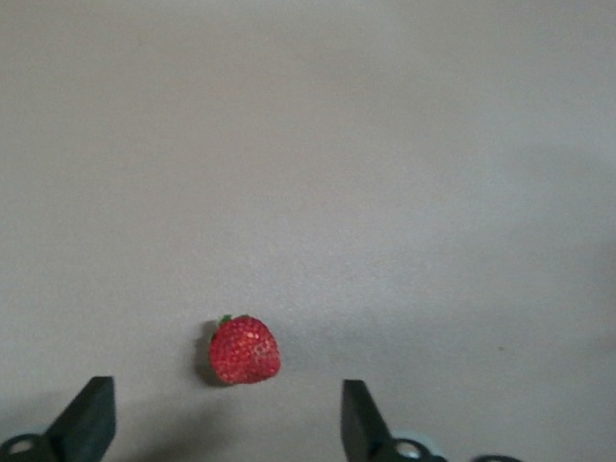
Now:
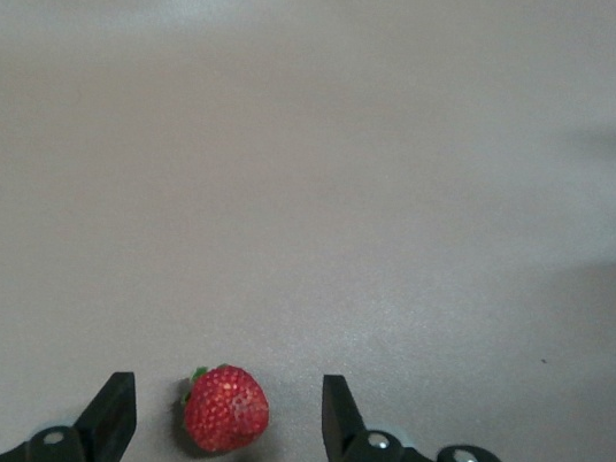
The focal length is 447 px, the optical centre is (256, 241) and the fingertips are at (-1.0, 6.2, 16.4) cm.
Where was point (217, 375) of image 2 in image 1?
[242, 324]
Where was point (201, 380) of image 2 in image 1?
[228, 327]
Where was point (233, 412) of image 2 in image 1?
[254, 356]
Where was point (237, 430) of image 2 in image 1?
[255, 371]
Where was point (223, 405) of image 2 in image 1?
[246, 350]
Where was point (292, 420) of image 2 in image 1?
[293, 366]
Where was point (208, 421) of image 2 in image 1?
[231, 360]
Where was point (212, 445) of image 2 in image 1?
[231, 379]
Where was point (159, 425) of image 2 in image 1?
[184, 355]
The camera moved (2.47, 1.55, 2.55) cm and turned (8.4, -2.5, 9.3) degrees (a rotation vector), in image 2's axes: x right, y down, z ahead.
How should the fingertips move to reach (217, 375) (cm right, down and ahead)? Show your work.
In image 1: (242, 324)
Lens distortion: small
Without the rotation = (242, 324) rotated by (-8.4, 2.5, -9.3) degrees = (281, 394)
Shift in x = 281 − 217 = 64 px
Pixels from centre = 281 − 256 = 25 px
Depth = (focal length × move right − pixels from centre × move ahead) ÷ shift = (447 × 2.47 − 25 × 2.55) ÷ 64 = (1104.09 − 63.75) ÷ 64 = 1040.34 ÷ 64 = 16.3 cm
Right of the camera = (x − centre x) × depth ÷ focal length = (217 − 256) × 16.3 ÷ 447 = -1.4 cm
Down from the camera = (y − centre y) × depth ÷ focal length = (375 − 241) × 16.3 ÷ 447 = 4.9 cm
Offset = (right, down, depth) − fingertips = (-1.4, 4.9, 16.3) − (-1.0, 6.2, 16.4) = (-0.4, -1.3, -0.1) cm
Would closing now pinch that exact spot? maybe
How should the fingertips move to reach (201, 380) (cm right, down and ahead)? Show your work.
In image 1: (228, 327)
Lens distortion: small
Without the rotation = (228, 327) rotated by (-8.4, 2.5, -9.3) degrees = (267, 399)
Shift in x = 267 − 201 = 66 px
Pixels from centre = 267 − 256 = 11 px
Depth = (focal length × move right − pixels from centre × move ahead) ÷ shift = (447 × 2.47 − 11 × 2.55) ÷ 66 = (1104.09 − 28.05) ÷ 66 = 1076.04 ÷ 66 = 16.3 cm
Right of the camera = (x − centre x) × depth ÷ focal length = (201 − 256) × 16.3 ÷ 447 = -2.0 cm
Down from the camera = (y − centre y) × depth ÷ focal length = (380 − 241) × 16.3 ÷ 447 = 5.1 cm
Offset = (right, down, depth) − fingertips = (-2.0, 5.1, 16.3) − (-1.0, 6.2, 16.4) = (-1.0, -1.1, -0.1) cm
Would closing now pinch that exact spot? maybe
